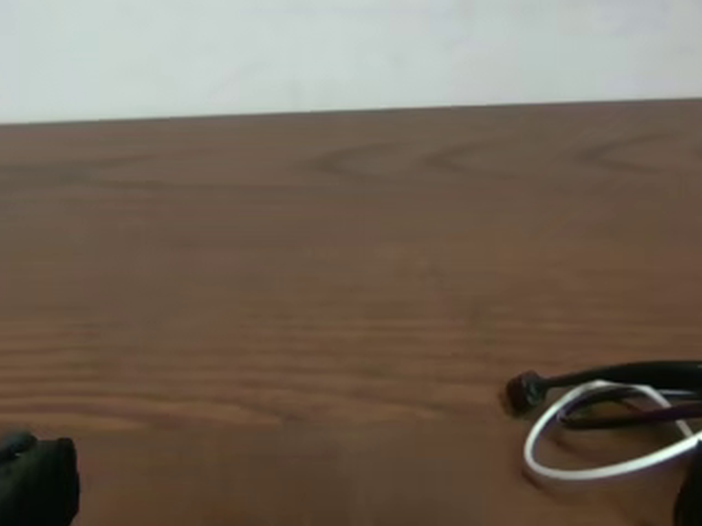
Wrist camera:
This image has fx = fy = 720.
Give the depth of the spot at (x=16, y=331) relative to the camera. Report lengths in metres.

0.386m

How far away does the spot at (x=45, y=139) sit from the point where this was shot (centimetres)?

59.0cm

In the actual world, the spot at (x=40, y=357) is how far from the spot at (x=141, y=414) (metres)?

0.075m

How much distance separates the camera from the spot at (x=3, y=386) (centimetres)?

35.1cm

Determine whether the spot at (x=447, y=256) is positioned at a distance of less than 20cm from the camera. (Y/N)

N

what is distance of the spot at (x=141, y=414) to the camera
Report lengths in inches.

13.0in

